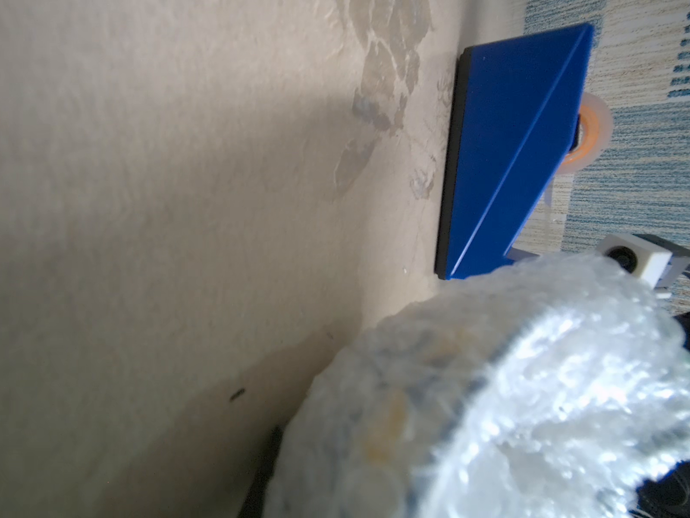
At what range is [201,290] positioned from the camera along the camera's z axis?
2.30 inches

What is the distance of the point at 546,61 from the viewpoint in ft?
0.607

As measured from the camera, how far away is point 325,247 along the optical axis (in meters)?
0.093

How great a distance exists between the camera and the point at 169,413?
0.186ft

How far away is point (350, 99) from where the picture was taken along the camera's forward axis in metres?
0.092

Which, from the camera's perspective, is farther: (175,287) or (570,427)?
(570,427)

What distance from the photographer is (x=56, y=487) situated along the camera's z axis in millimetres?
43

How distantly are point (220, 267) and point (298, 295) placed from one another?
0.028 m

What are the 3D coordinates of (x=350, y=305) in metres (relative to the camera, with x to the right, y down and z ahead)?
(0.001, 0.017, 0.114)

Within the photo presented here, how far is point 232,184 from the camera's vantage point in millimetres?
60

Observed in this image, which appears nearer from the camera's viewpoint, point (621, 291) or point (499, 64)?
point (621, 291)

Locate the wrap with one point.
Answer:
(517,404)

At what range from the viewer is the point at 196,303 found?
58 millimetres

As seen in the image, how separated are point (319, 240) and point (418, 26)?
103 millimetres

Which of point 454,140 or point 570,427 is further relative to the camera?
point 454,140

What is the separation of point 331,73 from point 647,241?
12.30 inches

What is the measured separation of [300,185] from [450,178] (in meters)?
0.159

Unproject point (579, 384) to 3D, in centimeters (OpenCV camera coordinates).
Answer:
(6.1, 3.1, 8.3)
